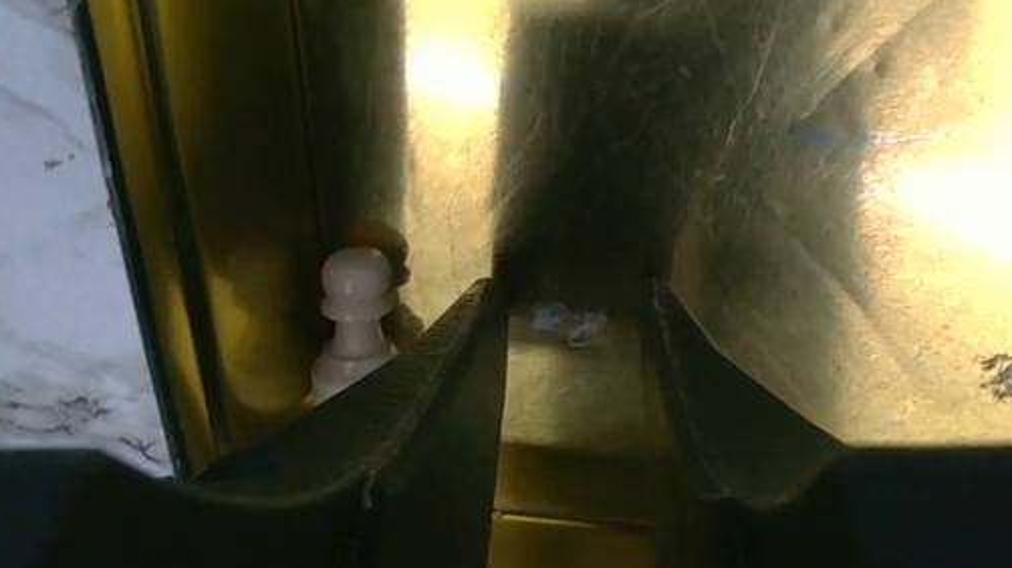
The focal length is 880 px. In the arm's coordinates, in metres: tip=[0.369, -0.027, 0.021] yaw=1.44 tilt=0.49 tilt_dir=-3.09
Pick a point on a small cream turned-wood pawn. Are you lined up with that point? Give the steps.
Small cream turned-wood pawn: at (353, 287)
Spot straight below the gripper: (575, 286)
Offset right in the image ≈ -0.036 m
Offset up in the image ≈ 0.004 m
Image right, in the arm's axes = (cos(yaw), sin(yaw)) = (cos(1.44), sin(1.44)) = (0.130, 0.991)
Image up, in the arm's axes = (-sin(yaw), cos(yaw)) = (-0.991, 0.130)
Move = offset right × image right + offset up × image up = -0.036 × (0.130, 0.991) + 0.004 × (-0.991, 0.130) = (-0.009, -0.035) m
Target = tip + move = (0.369, -0.027) + (-0.009, -0.035) = (0.360, -0.062) m
Distance to move = √((-0.009)² + (-0.035)²) = 0.036 m
Lined up (within 0.02 m)? 0.036 ≥ 0.02, so no
